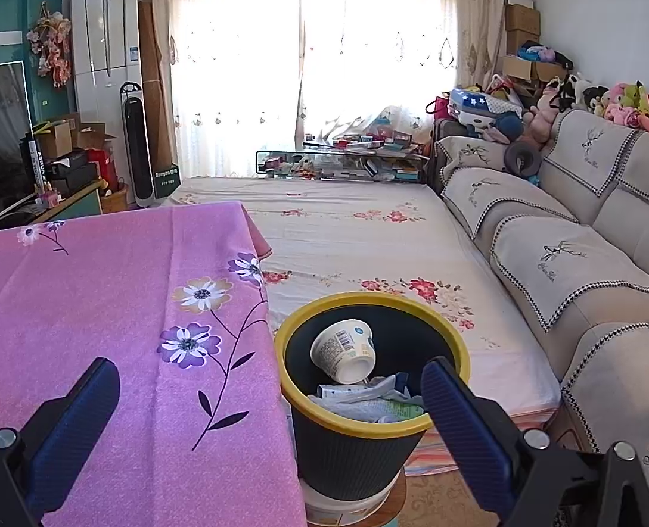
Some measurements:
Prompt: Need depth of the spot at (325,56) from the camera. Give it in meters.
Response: 2.538 meters

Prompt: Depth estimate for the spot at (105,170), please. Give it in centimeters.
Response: 211.8 centimeters

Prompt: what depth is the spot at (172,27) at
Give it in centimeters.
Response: 231.4 centimeters

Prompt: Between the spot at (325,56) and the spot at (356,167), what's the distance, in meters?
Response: 0.933 meters

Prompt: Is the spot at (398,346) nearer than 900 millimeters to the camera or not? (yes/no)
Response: yes

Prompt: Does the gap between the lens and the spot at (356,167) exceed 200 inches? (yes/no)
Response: no

